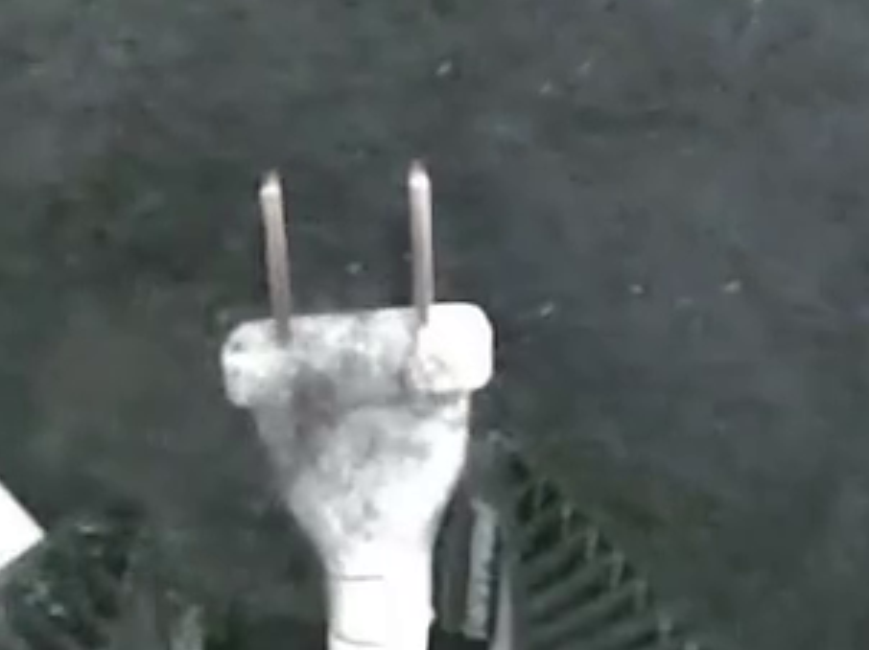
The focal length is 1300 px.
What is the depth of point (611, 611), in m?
0.104
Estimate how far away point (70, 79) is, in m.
0.121
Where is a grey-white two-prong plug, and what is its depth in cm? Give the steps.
Pixel: (355, 398)
Opposite edges: (230, 400), (466, 453)
Span in the image = √((466 − 230)² + (453 − 400)²) = 242 px
True span ≈ 2.3 cm
Depth = focal length × true span ÷ span in the image = 1300 × 2.3 ÷ 242 = 12.4 cm
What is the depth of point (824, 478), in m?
0.133
